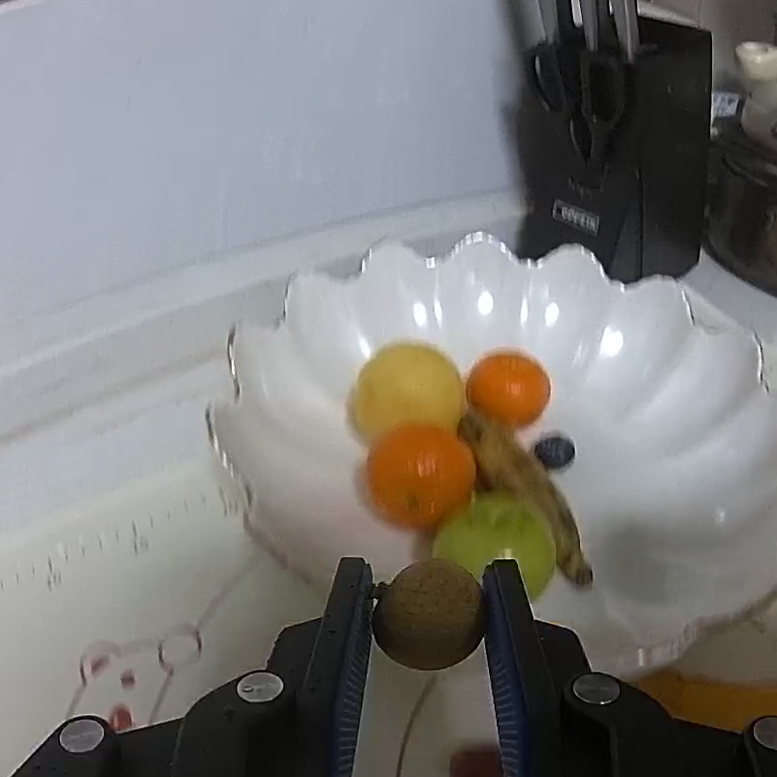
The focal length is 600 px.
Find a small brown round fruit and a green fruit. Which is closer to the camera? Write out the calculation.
Small brown round fruit: at (431, 608), depth ≈ 10.6 cm
Green fruit: at (501, 526), depth ≈ 21.9 cm
Comparison: 10.6 < 21.9
Closer to the camera: small brown round fruit
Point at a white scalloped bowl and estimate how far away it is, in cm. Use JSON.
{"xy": [684, 486], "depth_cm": 29.5}
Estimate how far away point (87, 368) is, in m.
0.33
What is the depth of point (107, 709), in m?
0.20
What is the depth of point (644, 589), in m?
0.25
